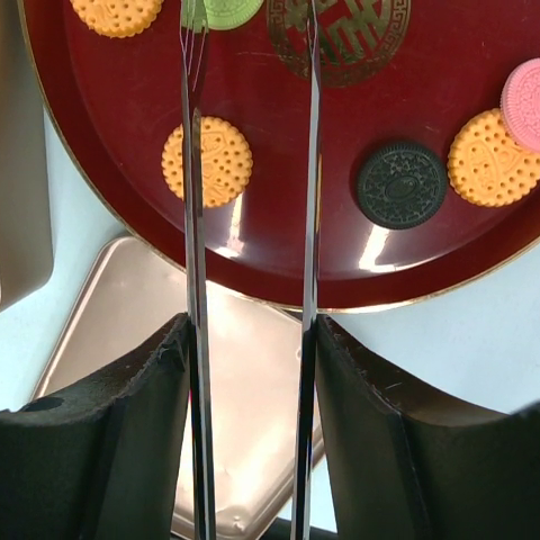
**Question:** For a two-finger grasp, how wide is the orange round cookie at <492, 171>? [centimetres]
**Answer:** Approximately 4.6cm

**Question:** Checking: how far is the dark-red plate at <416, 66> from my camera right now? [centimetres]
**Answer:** Approximately 21.9cm

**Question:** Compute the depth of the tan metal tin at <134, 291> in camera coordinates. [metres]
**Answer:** Approximately 0.272m

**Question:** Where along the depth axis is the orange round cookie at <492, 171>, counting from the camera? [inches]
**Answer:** Approximately 8.7in

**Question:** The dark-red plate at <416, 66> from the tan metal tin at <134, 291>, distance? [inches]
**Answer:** Approximately 7.9in

